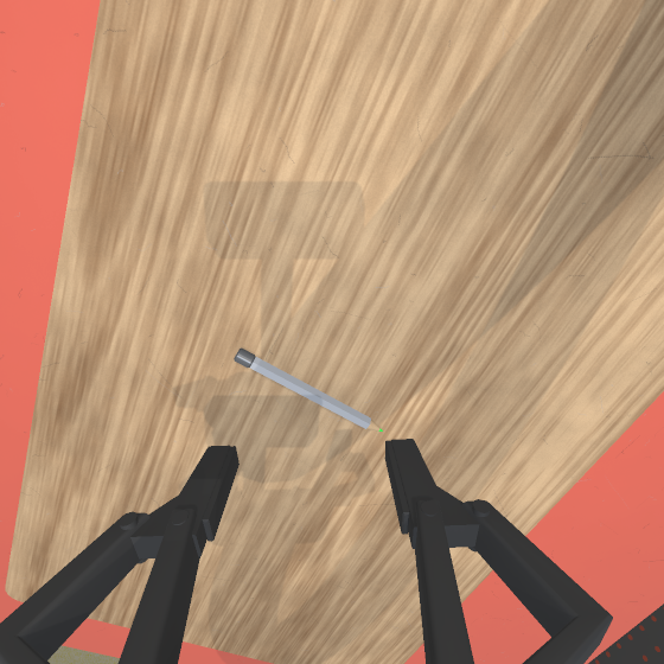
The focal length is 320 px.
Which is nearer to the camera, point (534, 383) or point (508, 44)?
point (508, 44)

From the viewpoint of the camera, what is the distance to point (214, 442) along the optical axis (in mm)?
227

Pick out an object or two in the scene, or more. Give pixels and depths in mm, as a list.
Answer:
- pencil (304, 389): 203 mm

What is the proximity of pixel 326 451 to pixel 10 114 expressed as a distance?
0.257m

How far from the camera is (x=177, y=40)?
14.7 cm

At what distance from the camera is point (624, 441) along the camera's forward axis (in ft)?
0.760

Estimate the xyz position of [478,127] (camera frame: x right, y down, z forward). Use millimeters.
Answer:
(73, -102, 160)

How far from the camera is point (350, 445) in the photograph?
0.752 feet

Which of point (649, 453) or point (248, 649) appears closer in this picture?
point (649, 453)

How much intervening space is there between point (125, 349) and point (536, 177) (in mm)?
256

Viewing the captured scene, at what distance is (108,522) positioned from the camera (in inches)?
10.00

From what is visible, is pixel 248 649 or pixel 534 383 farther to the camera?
pixel 248 649

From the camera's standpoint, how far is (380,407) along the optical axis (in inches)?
8.58

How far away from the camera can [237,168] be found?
0.166 m

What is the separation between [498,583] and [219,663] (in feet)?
0.949

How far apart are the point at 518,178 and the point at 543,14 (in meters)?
0.067

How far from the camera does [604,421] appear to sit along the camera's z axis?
0.224 meters

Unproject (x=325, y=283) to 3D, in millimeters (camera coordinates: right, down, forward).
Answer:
(-4, -28, 187)
